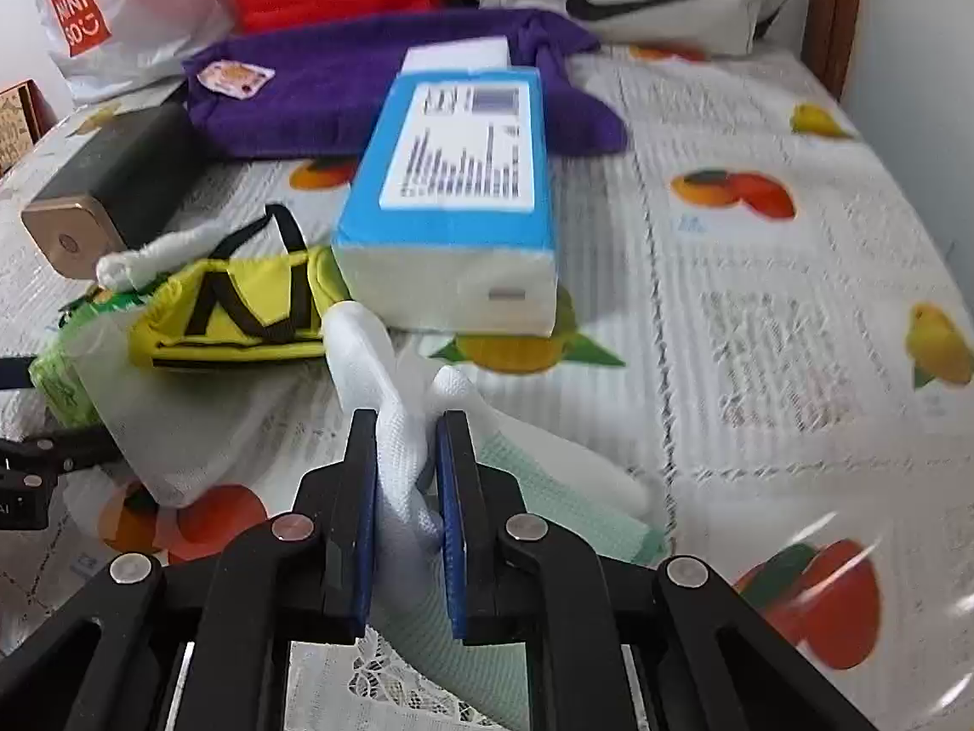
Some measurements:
object width the blue tissue box near [442, 241] (cm): 8.5
less depth (the blue tissue box near [442, 241] vs the purple towel near [310, 76]): blue tissue box
